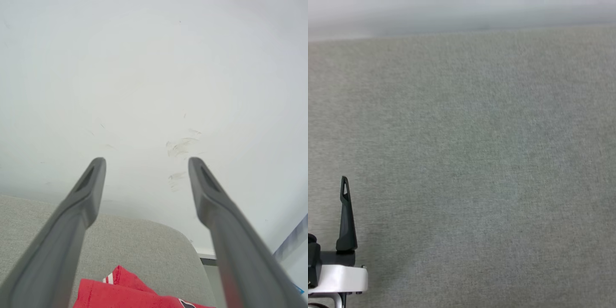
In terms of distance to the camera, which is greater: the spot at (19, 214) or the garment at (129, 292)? spot at (19, 214)
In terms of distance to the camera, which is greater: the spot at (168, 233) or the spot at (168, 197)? spot at (168, 197)
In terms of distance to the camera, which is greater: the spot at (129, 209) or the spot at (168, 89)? spot at (129, 209)
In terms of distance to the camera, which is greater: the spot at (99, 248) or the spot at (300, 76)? spot at (300, 76)
